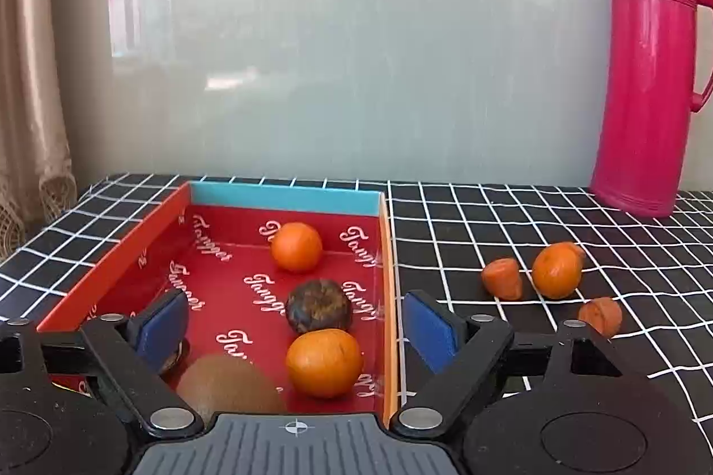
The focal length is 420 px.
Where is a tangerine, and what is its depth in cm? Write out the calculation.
Location: (323, 361)
Edges: (285, 363), (362, 363)
Apparent size = 362 − 285 = 77 px
True size ≈ 3.7 cm
Distance = focal length × true size / apparent size = 420 × 3.7 / 77 = 20.2 cm
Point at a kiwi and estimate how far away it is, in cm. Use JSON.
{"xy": [213, 384], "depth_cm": 16.1}
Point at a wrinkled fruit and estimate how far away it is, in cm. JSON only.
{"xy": [500, 277], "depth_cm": 27.8}
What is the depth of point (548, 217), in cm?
39.3
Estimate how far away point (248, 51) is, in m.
0.512
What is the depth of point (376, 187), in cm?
48.3
